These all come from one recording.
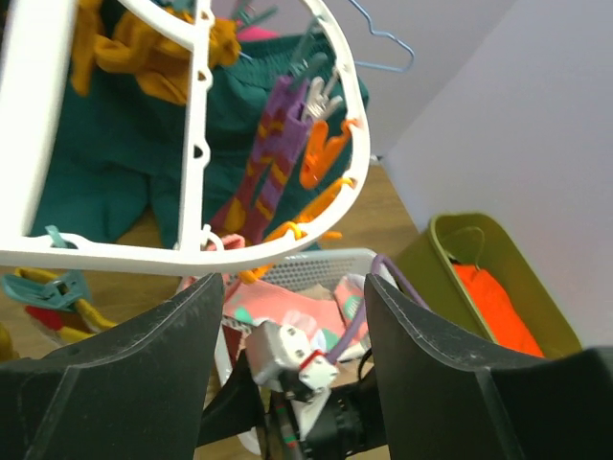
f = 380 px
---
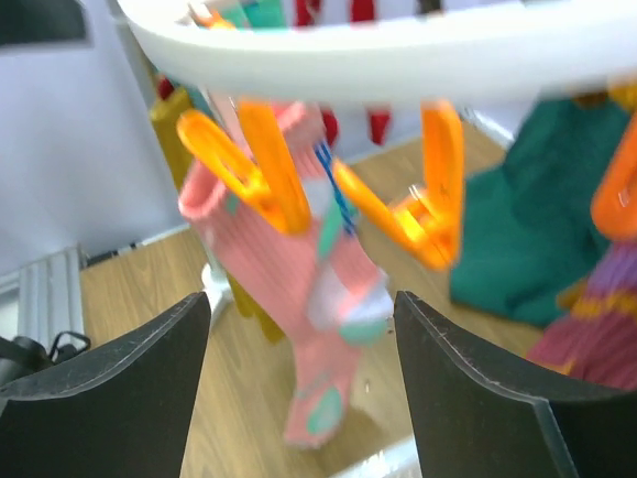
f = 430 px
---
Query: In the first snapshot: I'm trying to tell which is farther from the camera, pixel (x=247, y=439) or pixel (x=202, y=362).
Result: Pixel (x=247, y=439) is the farther one.
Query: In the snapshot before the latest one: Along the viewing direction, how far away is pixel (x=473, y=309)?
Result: That's 0.651 metres.
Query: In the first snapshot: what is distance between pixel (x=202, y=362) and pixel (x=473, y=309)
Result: They're about 0.628 metres apart.
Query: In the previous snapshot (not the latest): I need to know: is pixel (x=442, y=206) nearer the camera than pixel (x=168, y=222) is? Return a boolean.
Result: false
